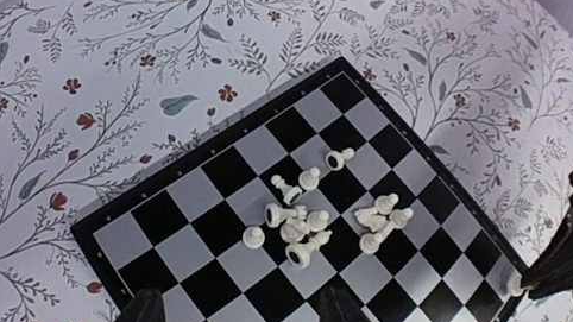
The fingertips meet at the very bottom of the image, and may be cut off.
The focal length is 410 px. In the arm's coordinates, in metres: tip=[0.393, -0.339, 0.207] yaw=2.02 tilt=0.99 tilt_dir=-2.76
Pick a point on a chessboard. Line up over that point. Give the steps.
Chessboard: at (240, 305)
Going straight down, the gripper lands at: (212, 318)
Offset right in the image ≈ 0.019 m
Offset up in the image ≈ 0.010 m
Image right, in the arm's axes = (cos(yaw), sin(yaw)) = (cos(2.02), sin(2.02)) = (-0.434, 0.901)
Image up, in the arm's axes = (-sin(yaw), cos(yaw)) = (-0.901, -0.434)
Move = offset right × image right + offset up × image up = 0.019 × (-0.434, 0.901) + 0.010 × (-0.901, -0.434) = (-0.017, 0.013) m
New position = tip + move = (0.393, -0.339) + (-0.017, 0.013) = (0.376, -0.326) m
Length of the move = √((-0.017)² + 0.013²) = 0.021 m
Lined up already (within 0.02 m)? 0.021 ≥ 0.02, so no
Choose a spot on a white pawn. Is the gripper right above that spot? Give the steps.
White pawn: at (298, 252)
Going straight down, the gripper lands at: (212, 318)
Offset right in the image ≈ 0.056 m
Offset up in the image ≈ 0.045 m
Image right, in the arm's axes = (cos(yaw), sin(yaw)) = (cos(2.02), sin(2.02)) = (-0.434, 0.901)
Image up, in the arm's axes = (-sin(yaw), cos(yaw)) = (-0.901, -0.434)
Move = offset right × image right + offset up × image up = 0.056 × (-0.434, 0.901) + 0.045 × (-0.901, -0.434) = (-0.065, 0.031) m
New position = tip + move = (0.393, -0.339) + (-0.065, 0.031) = (0.328, -0.308) m
Length of the move = √((-0.065)² + 0.031²) = 0.072 m
Lined up (within 0.02 m)? 0.072 ≥ 0.02, so no
